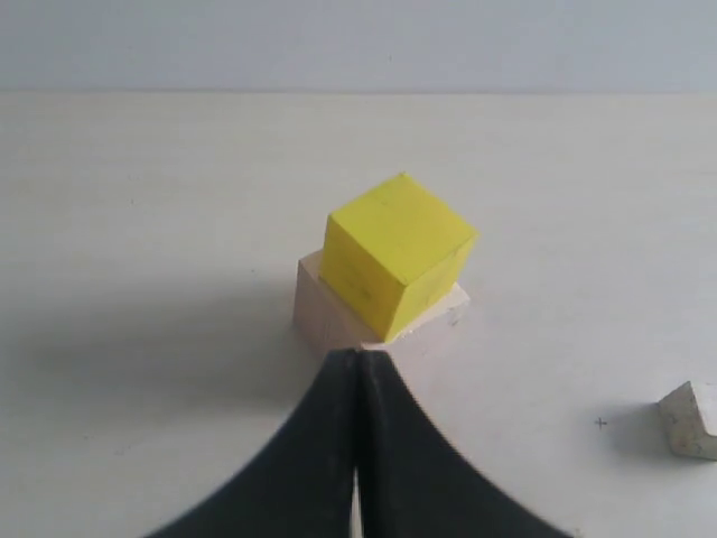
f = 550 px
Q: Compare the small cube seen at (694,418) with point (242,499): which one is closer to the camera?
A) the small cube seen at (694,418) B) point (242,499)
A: B)
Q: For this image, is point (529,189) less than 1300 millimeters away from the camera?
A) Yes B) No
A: A)
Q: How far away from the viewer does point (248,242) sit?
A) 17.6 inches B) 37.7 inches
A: A)
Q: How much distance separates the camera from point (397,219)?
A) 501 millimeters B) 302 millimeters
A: B)
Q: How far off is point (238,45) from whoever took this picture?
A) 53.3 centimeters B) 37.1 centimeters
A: A)
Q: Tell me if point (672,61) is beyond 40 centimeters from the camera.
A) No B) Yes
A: B)
